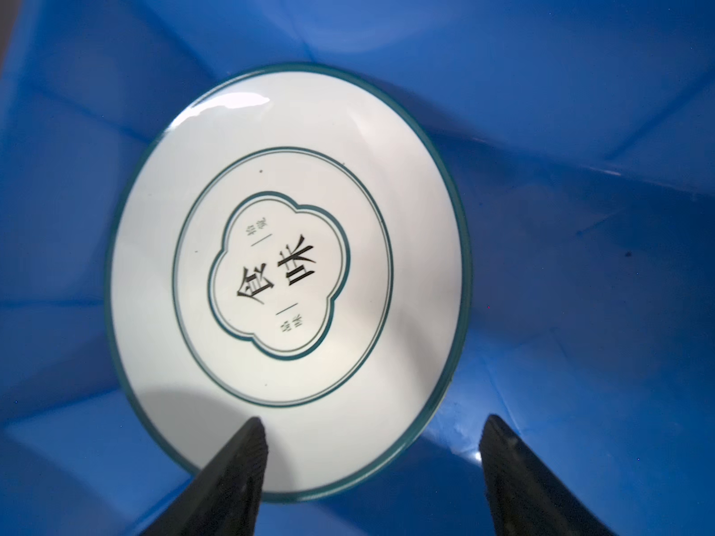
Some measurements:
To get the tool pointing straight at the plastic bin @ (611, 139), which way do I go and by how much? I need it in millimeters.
106mm to the right, 73mm up

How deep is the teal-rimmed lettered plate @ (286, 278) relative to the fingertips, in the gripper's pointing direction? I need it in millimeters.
82mm

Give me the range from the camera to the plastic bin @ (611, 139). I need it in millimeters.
130mm

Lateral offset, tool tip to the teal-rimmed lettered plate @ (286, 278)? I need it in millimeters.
45mm to the left

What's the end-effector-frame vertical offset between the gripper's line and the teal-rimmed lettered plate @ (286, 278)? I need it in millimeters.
5mm up

